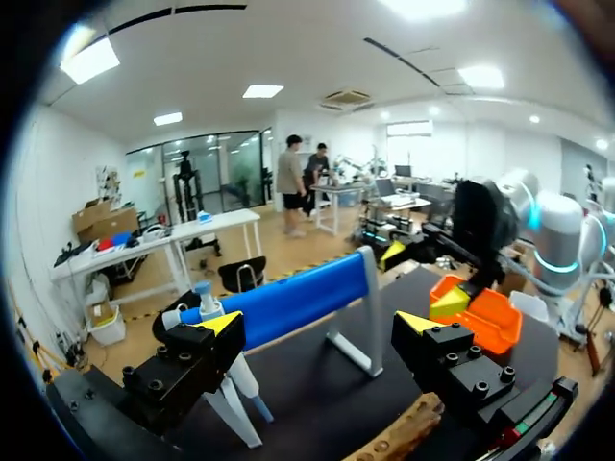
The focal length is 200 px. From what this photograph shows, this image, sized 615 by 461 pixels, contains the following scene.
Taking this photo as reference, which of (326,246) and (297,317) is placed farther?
(326,246)

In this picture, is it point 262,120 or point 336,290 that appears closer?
point 336,290

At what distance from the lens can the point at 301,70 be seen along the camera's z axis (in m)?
2.14

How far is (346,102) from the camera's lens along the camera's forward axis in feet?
12.00

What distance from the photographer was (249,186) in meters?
5.56

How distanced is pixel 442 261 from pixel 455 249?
2471 mm

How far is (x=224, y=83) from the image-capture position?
217.3cm

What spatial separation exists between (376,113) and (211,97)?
12.486ft

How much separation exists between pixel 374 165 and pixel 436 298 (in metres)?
2.94

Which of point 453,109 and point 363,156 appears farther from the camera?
point 363,156

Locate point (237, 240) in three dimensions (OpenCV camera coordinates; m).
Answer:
(-1.347, 0.004, 3.291)

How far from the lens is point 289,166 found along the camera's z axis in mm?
2880

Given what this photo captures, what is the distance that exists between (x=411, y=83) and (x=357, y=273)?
11.887 ft

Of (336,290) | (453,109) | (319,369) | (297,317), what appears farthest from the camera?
(453,109)

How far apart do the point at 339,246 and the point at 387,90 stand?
3014mm

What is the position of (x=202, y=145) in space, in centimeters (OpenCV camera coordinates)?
(-306.9, -253.9, 440.0)

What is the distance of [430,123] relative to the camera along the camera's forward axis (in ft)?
13.84

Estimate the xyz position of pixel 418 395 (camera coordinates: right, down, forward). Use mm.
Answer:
(207, 317, 288)

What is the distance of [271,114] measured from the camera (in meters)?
4.28

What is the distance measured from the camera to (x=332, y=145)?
491.0 cm

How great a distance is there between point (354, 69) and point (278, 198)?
349.4cm

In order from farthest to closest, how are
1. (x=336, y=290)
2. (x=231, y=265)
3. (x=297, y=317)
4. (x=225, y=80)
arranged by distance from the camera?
(x=225, y=80)
(x=231, y=265)
(x=336, y=290)
(x=297, y=317)

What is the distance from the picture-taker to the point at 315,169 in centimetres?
364.7
